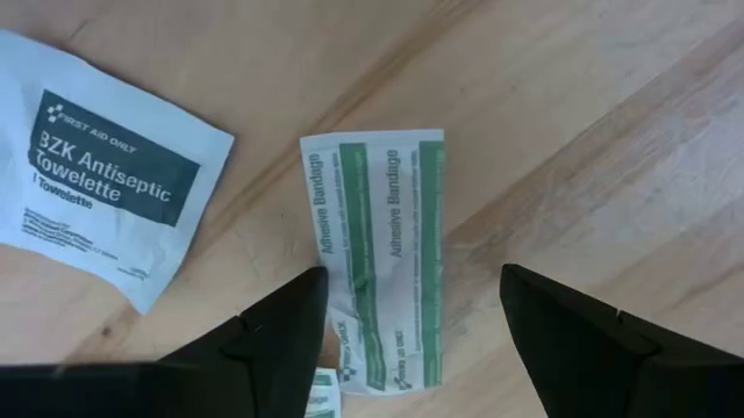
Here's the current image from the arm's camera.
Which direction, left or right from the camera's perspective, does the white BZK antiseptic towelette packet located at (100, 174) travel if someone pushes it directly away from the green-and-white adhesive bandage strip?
Left.
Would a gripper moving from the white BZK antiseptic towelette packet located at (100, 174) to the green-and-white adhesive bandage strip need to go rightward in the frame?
Yes.
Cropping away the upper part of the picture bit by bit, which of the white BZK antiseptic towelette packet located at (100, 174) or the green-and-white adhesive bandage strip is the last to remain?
The green-and-white adhesive bandage strip.
